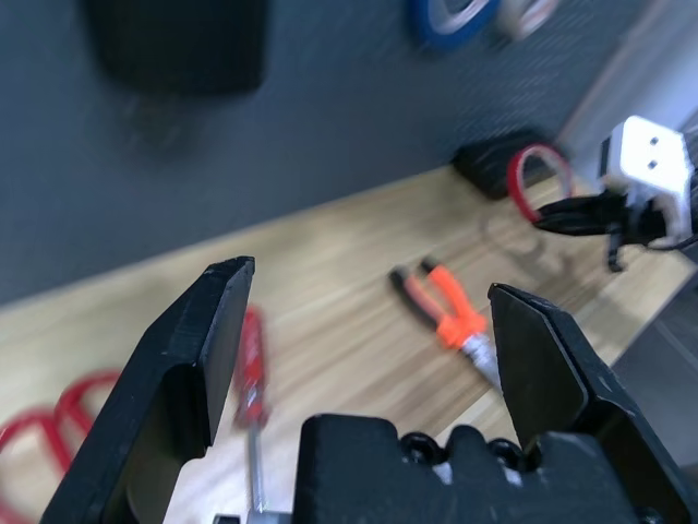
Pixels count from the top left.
> What's the distance between the spot at (658, 393) and the spot at (473, 492)?
Options: 198 cm | 58 cm | 131 cm | 87 cm
131 cm
> Checking: how far is the spot at (88, 414) from my camera right now?
Options: 27 cm | 55 cm
27 cm
> In this picture, how far from the camera is the spot at (473, 492)?
Options: 3 cm | 2 cm | 5 cm | 9 cm
5 cm
> Depth of the spot at (443, 405) from the viewer?
Options: 49 cm | 74 cm | 32 cm
32 cm
> How far from the camera would you say the spot at (665, 380) is?
Options: 240 cm | 111 cm
111 cm
> Please tell me the depth of the spot at (658, 393) as seen from the camera.
Options: 1028 cm | 228 cm | 107 cm | 484 cm
107 cm
> Say how far the spot at (88, 414) is from the spot at (630, 132).
Options: 44 cm | 23 cm
44 cm
> The spot at (533, 235) — depth?
Options: 100 cm | 23 cm | 48 cm | 207 cm
48 cm
